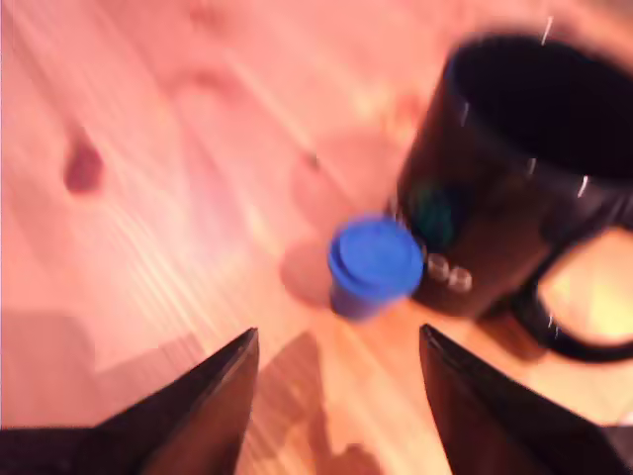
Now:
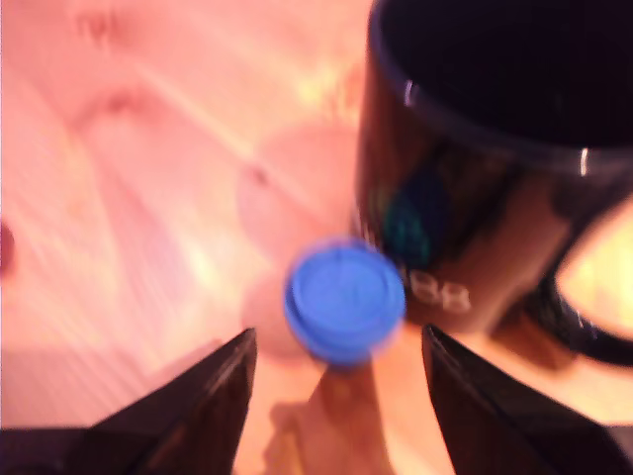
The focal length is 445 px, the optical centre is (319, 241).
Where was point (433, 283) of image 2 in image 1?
[445, 265]
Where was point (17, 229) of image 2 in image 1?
[106, 156]
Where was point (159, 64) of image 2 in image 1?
[243, 56]
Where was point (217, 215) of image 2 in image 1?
[273, 184]
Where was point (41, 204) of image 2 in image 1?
[129, 142]
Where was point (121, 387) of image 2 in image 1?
[176, 294]
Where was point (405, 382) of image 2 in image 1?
[404, 342]
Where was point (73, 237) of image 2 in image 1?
[153, 174]
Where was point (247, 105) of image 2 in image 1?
[311, 105]
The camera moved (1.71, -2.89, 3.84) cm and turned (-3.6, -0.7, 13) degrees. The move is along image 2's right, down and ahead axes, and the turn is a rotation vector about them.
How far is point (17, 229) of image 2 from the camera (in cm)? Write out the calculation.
Match in image 1: (106, 156)
Lens distortion: small
With the camera's turn undone = (106, 156) rotated by (3.6, 0.7, -13) degrees = (94, 178)
Parallax in x = 94 - 17 = 77 px
Pixels from centre = 94 - 319 = -225 px
Depth = (focal length * move right - pixels from centre * move ahead) / parallax = (445 * 1.71 - (-225) * 3.84) / 77 = (760.95 - (-864)) / 77 = 1624.95 / 77 = 21.1 cm
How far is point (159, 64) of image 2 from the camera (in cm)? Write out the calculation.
Match in image 1: (243, 56)
Lens distortion: small
With the camera's turn undone = (243, 56) rotated by (3.6, 0.7, -13) degrees = (203, 45)
Parallax in x = 203 - 159 = 44 px
Pixels from centre = 203 - 319 = -116 px
Depth = (focal length * move right - pixels from centre * move ahead) / parallax = (445 * 1.71 - (-116) * 3.84) / 44 = (760.95 - (-445.44)) / 44 = 1206.39 / 44 = 27.4 cm
